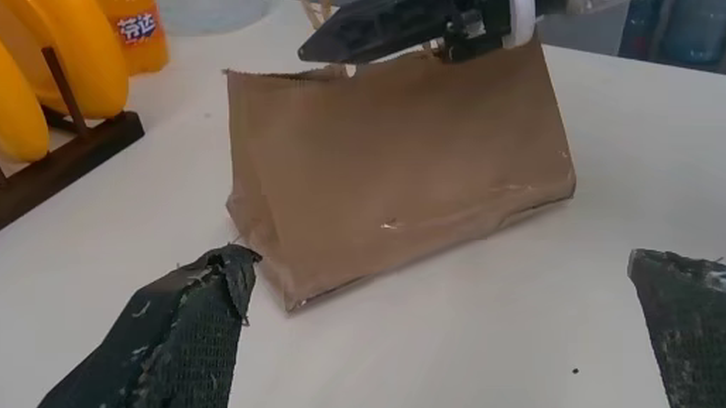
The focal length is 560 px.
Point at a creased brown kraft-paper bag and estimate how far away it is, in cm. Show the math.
Location: (376, 168)
Edge pixels: (232, 194), (569, 158)
Apparent size = √((569 − 232)² + (194 − 158)²) = 339 px
True size ≈ 20.4 cm
Depth = focal length × true size / apparent size = 560 × 20.4 / 339 = 33.7 cm
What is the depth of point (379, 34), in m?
0.250
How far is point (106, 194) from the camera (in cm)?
42.3
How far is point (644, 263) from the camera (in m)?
0.099
